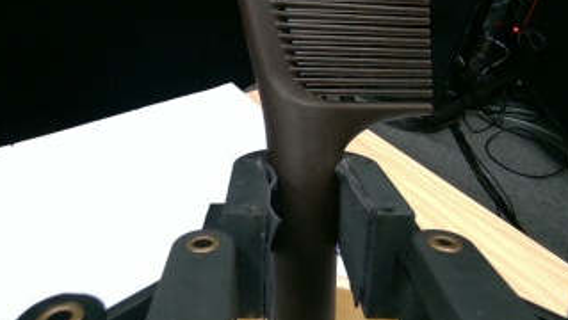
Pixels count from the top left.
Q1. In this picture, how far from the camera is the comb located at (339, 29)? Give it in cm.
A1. 8.5 centimeters

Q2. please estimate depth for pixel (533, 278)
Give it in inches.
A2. 11.9 inches

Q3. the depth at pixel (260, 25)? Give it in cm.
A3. 8.3 centimeters

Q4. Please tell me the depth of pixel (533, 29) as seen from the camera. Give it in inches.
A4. 62.3 inches

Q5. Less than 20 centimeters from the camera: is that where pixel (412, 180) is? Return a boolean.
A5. False

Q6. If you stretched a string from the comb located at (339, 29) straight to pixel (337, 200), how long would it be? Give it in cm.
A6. 3.9 centimeters

